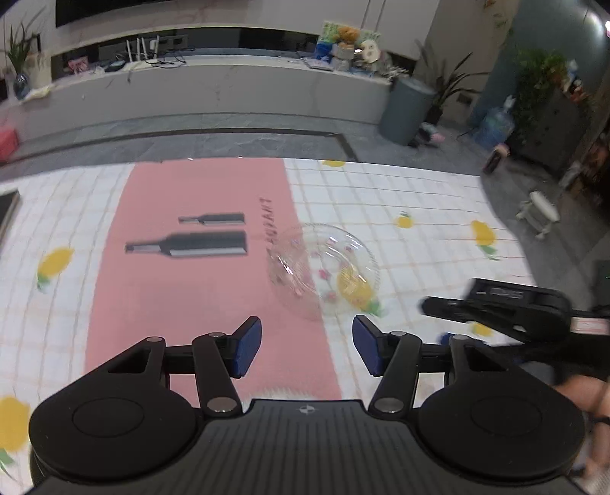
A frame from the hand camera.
> Judge whether point (380, 420) lies more than 3 centimetres away from the camera.
Yes
> Which of the two, point (202, 139) or point (451, 177), is further from the camera? Tell me briefly.
Point (202, 139) is more distant.
> Quick one: depth of point (389, 136) in cm? A rough figure will do. Tell me briefly.
157 centimetres, roughly.
> Please compute the straight-line distance between point (451, 109) and point (380, 420). In cm, please. A rough figure will do. Tell me briefly.
roughly 251 centimetres
